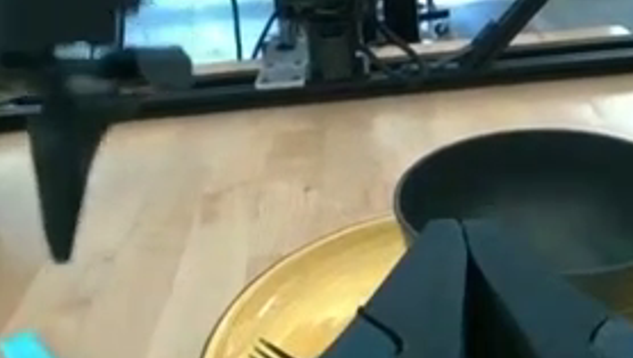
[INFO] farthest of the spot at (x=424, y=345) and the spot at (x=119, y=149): The spot at (x=119, y=149).
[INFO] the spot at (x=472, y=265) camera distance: 3 inches.
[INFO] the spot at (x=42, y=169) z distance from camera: 14 inches.
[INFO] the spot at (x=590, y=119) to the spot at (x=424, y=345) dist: 24 inches.
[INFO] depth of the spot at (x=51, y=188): 14 inches.
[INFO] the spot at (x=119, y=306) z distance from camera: 18 inches.
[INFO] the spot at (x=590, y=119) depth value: 25 inches.
